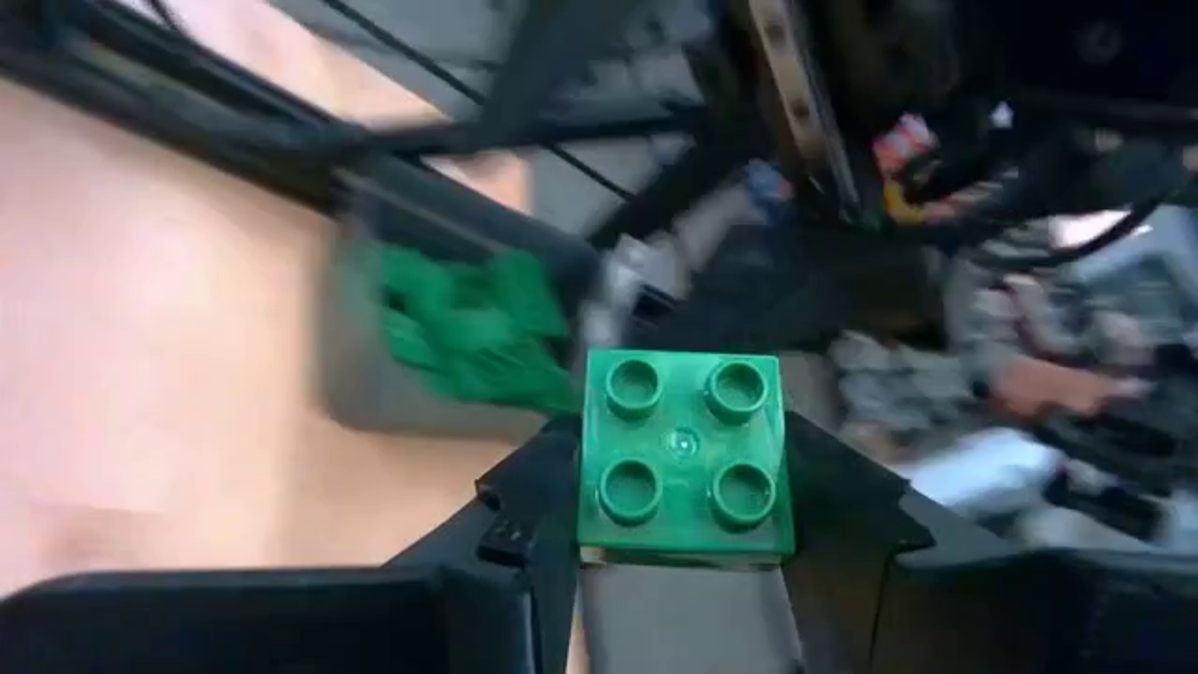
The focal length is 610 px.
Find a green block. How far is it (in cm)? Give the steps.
Pixel: (684, 495)
Opposite edges: (684, 561), (689, 354)
Size in pixels = √((689 - 684)² + (561 - 354)²) = 207 px
True size ≈ 3.2 cm
Depth = focal length × true size / size in pixels = 610 × 3.2 / 207 = 9.4 cm
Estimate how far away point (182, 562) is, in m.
0.25
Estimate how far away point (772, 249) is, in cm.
16.6
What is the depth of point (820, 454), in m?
0.08
